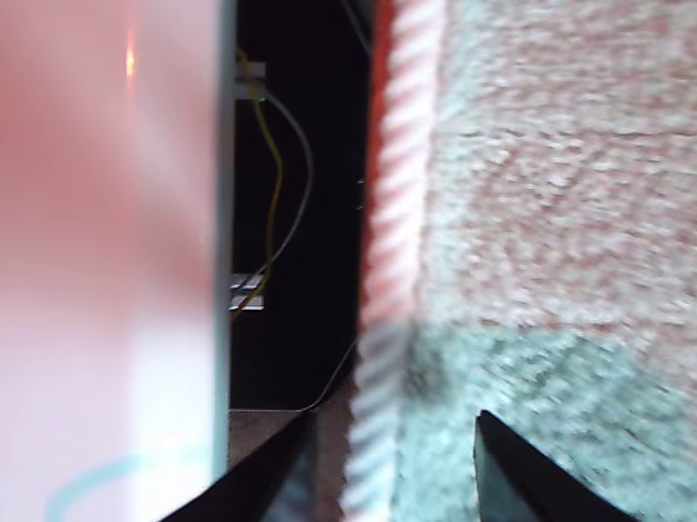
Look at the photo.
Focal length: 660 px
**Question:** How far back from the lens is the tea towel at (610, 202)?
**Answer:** 5.6 inches

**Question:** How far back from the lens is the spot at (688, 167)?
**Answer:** 5.6 inches

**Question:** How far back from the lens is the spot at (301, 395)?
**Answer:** 31.2 inches

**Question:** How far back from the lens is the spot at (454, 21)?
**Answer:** 5.6 inches

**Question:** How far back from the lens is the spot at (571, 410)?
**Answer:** 5.7 inches

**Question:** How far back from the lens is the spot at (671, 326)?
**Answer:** 5.7 inches

